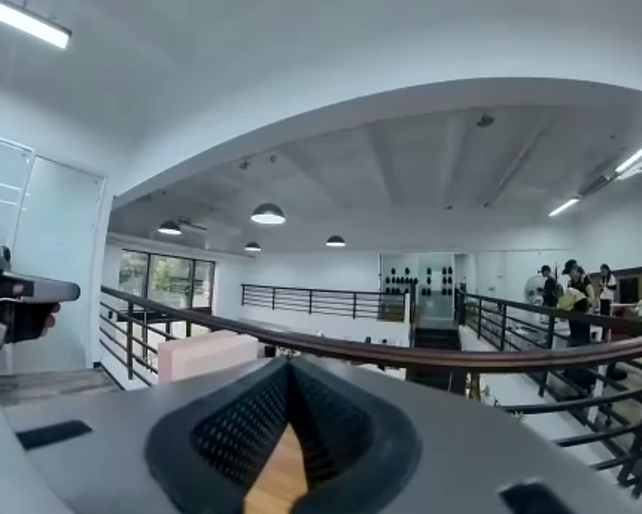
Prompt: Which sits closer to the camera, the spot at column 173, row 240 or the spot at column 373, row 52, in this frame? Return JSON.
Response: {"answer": "spot at column 373, row 52"}

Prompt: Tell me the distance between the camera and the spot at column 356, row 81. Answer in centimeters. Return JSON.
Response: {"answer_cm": 99}

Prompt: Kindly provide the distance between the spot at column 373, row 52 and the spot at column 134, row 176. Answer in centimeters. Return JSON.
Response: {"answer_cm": 256}

